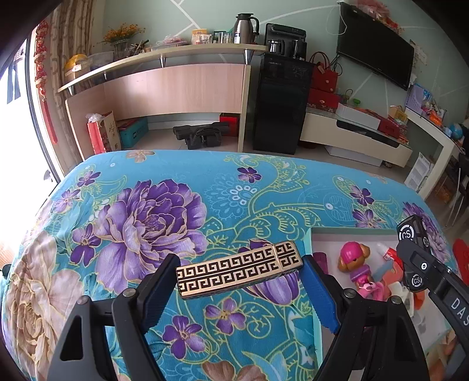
### More than 0.34 inches wide: is that true of the flat gold-and-black key-pattern bar near (239, 269)?
[1] No
[2] Yes
2

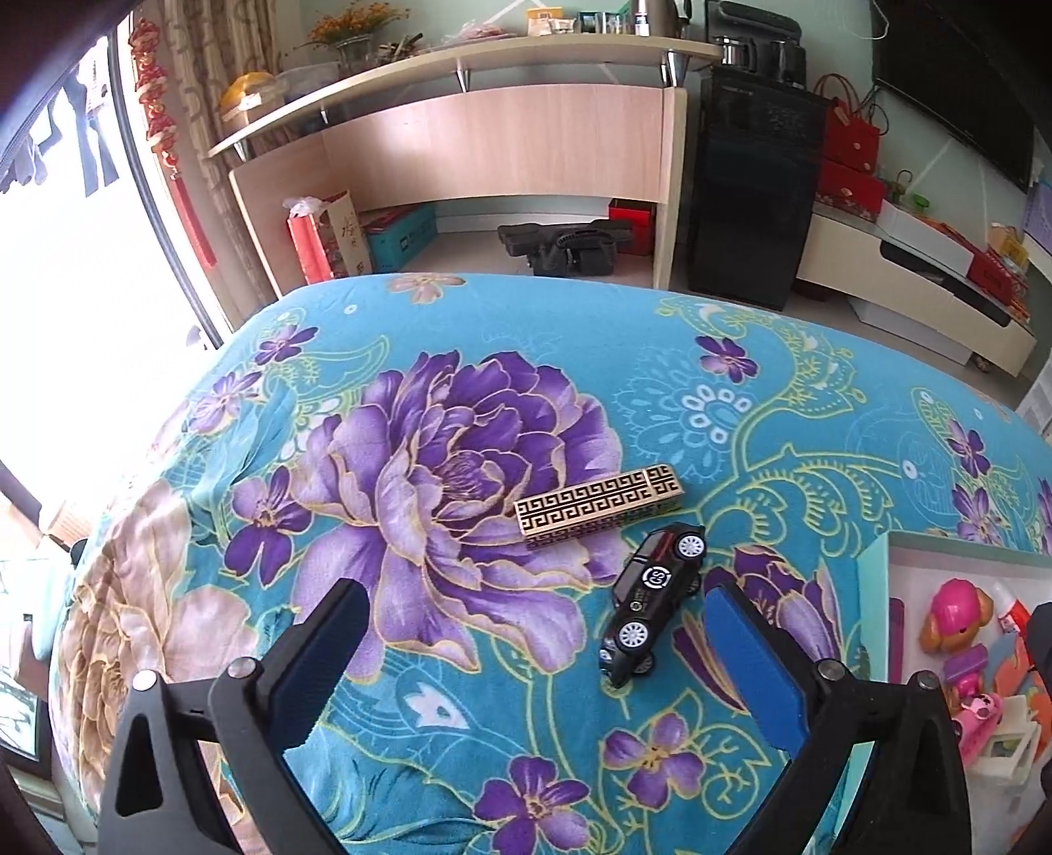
### More than 0.5 inches wide: is that true of the gold-and-black patterned box near (597, 504)?
[1] Yes
[2] No
1

